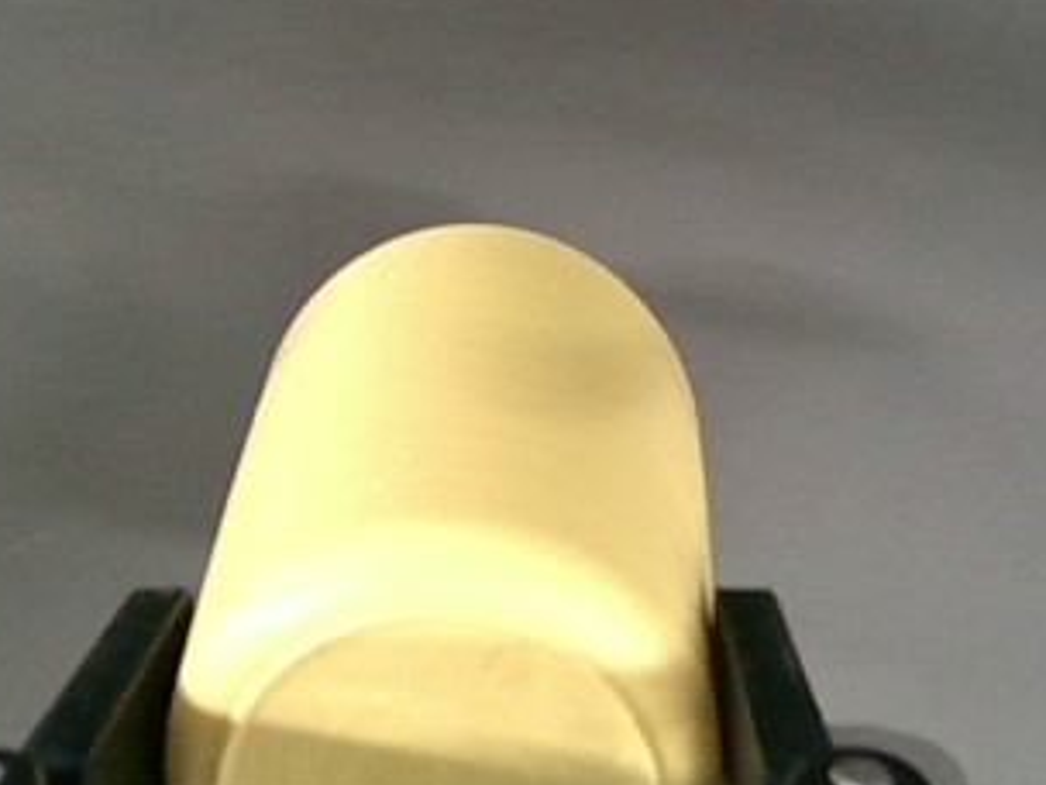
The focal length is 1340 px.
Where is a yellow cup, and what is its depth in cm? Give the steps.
Location: (445, 745)
Edge pixels: (194, 624), (707, 624)
Size in the image = 707 - 194 = 513 px
Physical size ≈ 5.2 cm
Distance = focal length * physical size / size in the image = 1340 * 5.2 / 513 = 13.6 cm
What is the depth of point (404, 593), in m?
0.126
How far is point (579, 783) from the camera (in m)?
0.130
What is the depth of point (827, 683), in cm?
30.0
